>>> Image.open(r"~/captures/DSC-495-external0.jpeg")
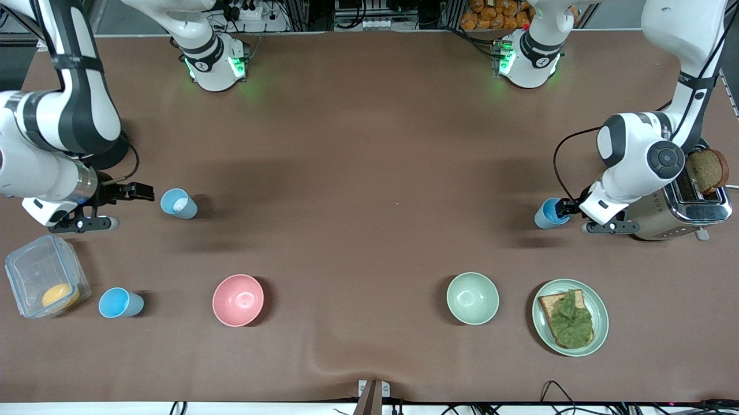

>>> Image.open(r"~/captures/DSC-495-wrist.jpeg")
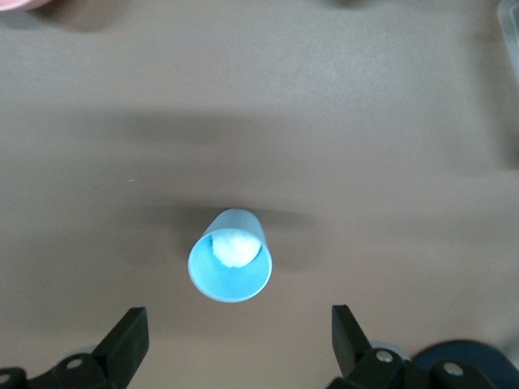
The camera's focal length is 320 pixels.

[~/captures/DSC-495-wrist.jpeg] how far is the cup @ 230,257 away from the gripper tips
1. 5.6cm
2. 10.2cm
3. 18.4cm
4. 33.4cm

3.

